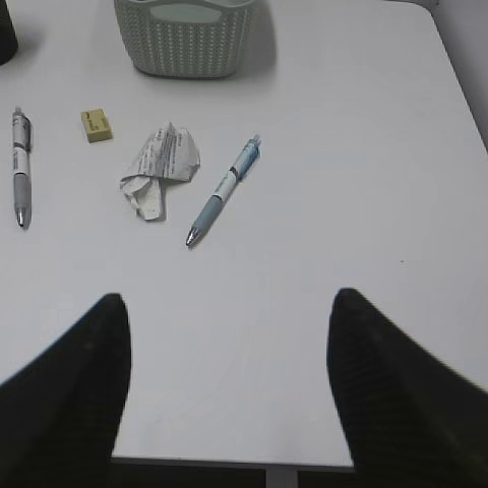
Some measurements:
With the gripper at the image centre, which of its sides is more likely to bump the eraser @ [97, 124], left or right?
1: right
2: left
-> 2
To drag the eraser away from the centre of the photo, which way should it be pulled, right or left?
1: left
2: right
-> 1
